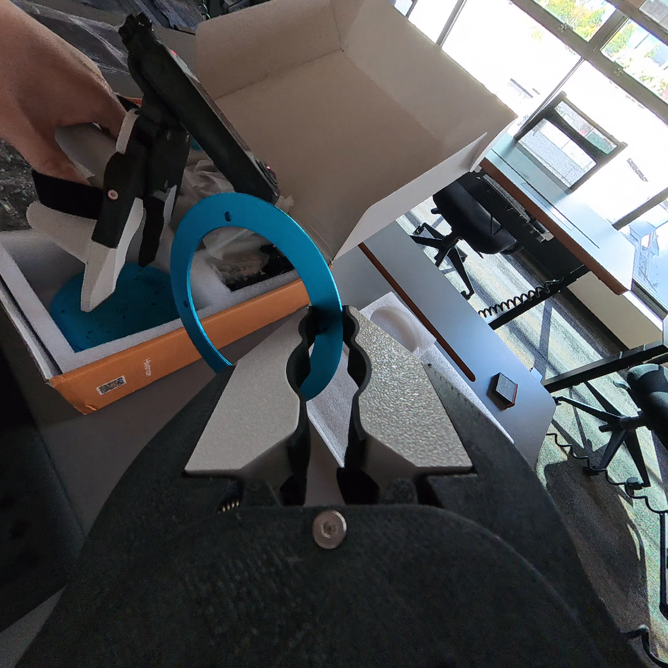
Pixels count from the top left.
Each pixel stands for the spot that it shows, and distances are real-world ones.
Operator: Now find how far the spot at pixel (3, 294) is from the spot at pixel (81, 335).
Robot: about 2.6 in
Operator: Guess how far the spot at pixel (81, 335) is from the lens.
Robot: about 10.7 in
Operator: What's the range from the camera to the spot at pixel (429, 32)?
Robot: about 112.2 in
Operator: From where the camera stands, is the spot at pixel (3, 294) or the spot at pixel (425, 17) closer?
Robot: the spot at pixel (3, 294)
Operator: Of the spot at pixel (366, 594) and the spot at pixel (300, 29), which has the smaller depth?
Robot: the spot at pixel (366, 594)
Operator: From where this photo was taken, how far away is the spot at pixel (441, 55)?
Robot: about 16.6 in
Operator: In the actual world, the spot at pixel (429, 32) is how far from the spot at pixel (366, 594)?
Robot: about 169.2 in
